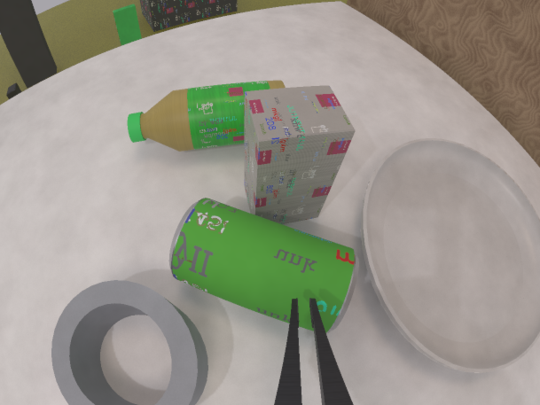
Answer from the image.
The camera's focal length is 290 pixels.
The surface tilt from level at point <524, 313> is 26°.
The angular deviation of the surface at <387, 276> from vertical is 69°.
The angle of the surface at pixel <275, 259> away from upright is 84°.
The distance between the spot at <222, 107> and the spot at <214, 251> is 13.9 cm.
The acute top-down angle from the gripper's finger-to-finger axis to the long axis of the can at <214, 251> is 18°.
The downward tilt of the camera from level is 60°.
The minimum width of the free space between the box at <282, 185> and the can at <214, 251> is 0.6 cm.
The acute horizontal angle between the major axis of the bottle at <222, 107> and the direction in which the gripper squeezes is 13°.
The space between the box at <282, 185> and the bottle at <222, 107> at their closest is 3.7 cm.
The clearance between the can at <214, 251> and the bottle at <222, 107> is 7.1 cm.
